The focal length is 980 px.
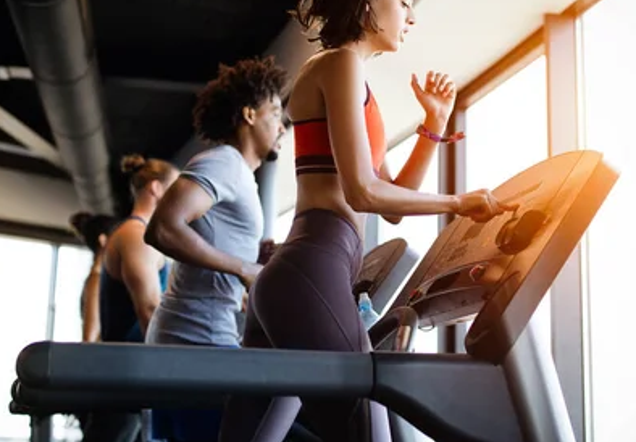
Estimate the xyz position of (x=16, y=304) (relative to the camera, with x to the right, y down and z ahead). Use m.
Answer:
(-2.70, 0.74, 8.63)

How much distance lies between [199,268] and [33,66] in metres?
2.93

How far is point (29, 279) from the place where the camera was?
29.3 feet

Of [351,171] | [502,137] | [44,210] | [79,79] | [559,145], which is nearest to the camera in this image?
[351,171]

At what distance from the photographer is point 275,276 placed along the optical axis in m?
1.60

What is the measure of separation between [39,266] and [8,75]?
139 inches

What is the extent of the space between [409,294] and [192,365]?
0.73 metres

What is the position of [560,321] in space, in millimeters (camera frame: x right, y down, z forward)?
(838, 349, 3411)

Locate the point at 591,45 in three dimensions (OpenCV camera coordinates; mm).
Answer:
(1008, -646, 3650)

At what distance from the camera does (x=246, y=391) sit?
1115mm

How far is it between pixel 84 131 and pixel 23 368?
4.98 metres

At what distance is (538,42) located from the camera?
391 cm

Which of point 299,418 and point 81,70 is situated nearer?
point 299,418

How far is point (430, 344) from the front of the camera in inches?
179

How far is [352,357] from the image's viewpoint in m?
1.20

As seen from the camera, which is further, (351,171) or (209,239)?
(209,239)

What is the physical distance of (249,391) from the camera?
3.66ft

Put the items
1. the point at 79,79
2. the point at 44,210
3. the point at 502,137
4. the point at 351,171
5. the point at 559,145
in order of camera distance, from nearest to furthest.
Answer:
the point at 351,171
the point at 559,145
the point at 502,137
the point at 79,79
the point at 44,210

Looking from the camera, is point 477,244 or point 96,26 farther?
point 96,26

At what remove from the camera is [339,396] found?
3.86 ft

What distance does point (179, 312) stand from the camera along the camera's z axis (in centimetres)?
224

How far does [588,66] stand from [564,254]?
8.13 ft

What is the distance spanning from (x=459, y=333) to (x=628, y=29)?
1.48 m
